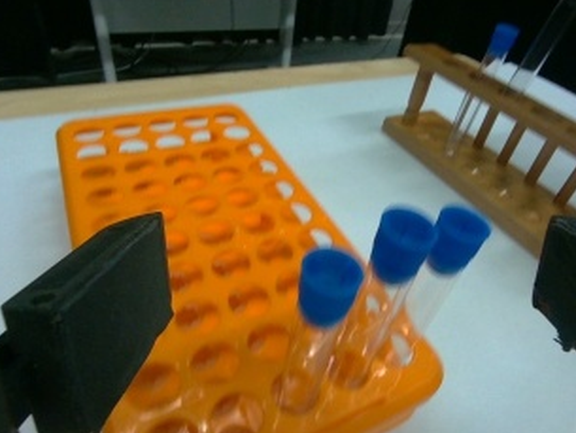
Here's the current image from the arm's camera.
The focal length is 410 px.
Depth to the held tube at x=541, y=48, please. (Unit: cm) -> 26.9 cm
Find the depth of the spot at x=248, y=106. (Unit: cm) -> 41.9 cm
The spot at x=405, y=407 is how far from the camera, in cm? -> 15.1 cm
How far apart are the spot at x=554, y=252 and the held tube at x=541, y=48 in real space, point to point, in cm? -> 25.4 cm
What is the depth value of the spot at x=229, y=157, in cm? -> 26.0 cm
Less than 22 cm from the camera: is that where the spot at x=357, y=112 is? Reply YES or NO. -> NO
